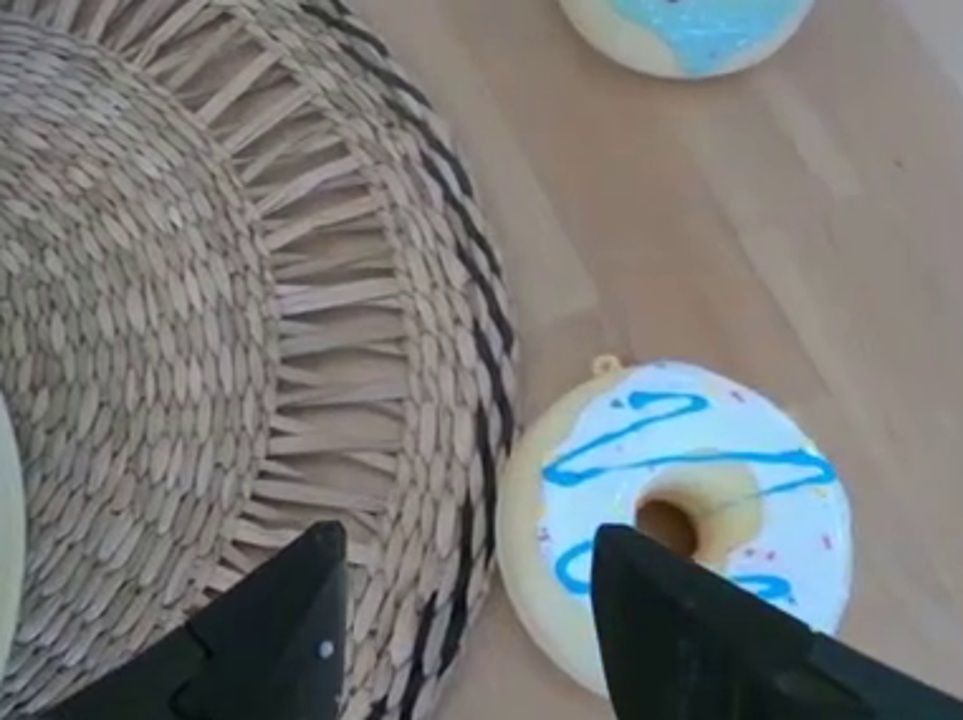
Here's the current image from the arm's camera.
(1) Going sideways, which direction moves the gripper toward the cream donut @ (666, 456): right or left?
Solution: right
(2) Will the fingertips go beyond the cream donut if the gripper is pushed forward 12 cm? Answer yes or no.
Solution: yes
